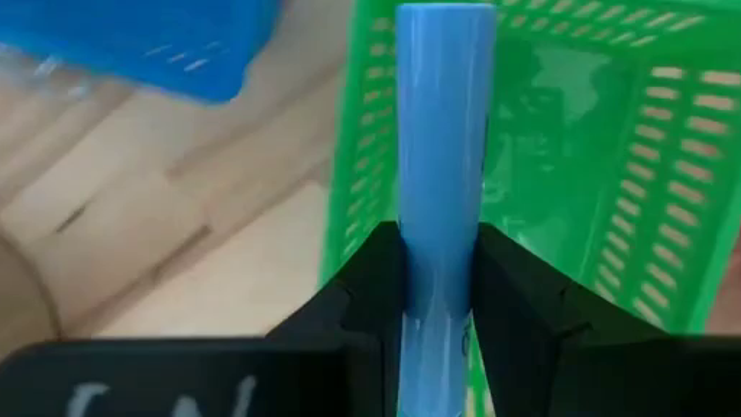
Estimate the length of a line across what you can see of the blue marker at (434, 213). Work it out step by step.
True size ≈ 1.5 cm
Edges: (400, 213), (478, 213)
Size in pixels = 478 - 400 = 78 px
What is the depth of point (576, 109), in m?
0.177
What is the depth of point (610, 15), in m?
0.134
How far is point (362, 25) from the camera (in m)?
0.122
